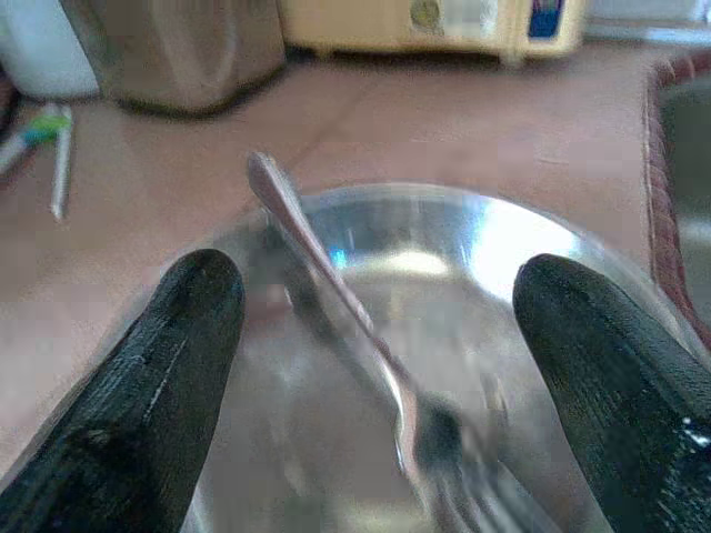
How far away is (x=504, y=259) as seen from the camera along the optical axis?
0.567ft

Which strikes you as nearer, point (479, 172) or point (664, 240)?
point (664, 240)

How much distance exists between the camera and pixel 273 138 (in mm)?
278

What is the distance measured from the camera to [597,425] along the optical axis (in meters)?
0.072

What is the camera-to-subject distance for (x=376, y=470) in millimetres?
131

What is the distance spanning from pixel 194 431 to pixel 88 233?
0.190 m

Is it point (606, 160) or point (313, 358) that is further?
point (606, 160)

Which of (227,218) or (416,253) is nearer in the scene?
(416,253)

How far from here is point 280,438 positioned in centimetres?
14.0

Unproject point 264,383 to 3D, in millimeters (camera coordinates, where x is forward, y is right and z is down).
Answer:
(152, -32, 39)

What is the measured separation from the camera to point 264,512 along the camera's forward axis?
0.122 meters

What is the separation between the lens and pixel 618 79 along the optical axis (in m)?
0.306

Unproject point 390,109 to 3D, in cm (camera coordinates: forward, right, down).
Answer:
(29.5, 2.2, -10.6)

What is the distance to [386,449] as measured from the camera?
0.134 metres

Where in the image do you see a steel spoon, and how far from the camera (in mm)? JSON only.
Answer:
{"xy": [404, 415], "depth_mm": 140}

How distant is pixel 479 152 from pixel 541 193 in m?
0.048

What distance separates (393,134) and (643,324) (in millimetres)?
221

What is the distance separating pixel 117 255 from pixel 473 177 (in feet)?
0.592
